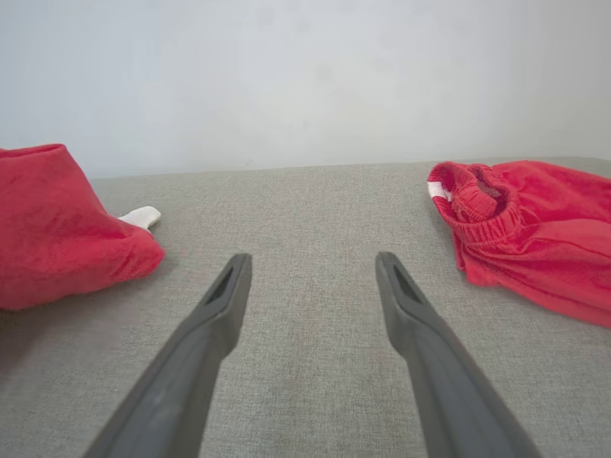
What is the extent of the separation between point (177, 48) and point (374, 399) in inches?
20.57

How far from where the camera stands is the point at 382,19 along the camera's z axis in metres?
0.407

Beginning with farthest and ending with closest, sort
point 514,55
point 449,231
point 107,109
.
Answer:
point 107,109
point 514,55
point 449,231

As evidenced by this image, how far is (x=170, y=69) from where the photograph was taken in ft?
1.603

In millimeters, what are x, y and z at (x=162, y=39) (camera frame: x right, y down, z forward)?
(-211, -280, 462)

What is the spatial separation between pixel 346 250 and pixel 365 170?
0.149m

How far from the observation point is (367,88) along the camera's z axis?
46.6 cm

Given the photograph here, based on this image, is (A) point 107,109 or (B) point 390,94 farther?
(A) point 107,109

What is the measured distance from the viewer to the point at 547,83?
0.422 m

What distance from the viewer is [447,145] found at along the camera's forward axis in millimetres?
503

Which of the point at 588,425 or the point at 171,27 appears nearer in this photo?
the point at 588,425

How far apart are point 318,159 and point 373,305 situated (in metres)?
0.379

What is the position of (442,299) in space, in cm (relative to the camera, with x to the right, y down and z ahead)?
(9.5, 5.0, 21.3)

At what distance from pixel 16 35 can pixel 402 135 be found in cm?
63.4

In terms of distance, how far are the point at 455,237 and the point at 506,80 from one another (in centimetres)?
33.4

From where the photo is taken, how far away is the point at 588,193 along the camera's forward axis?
0.239m

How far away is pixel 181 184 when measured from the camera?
1.305ft

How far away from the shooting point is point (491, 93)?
443 mm

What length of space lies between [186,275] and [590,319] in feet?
0.948

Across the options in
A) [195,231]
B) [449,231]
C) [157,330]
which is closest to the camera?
[157,330]

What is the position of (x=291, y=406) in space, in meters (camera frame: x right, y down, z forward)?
(-0.008, 0.101, 0.178)

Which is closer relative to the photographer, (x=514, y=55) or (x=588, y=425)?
(x=588, y=425)

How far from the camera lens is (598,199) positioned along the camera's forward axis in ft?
0.773
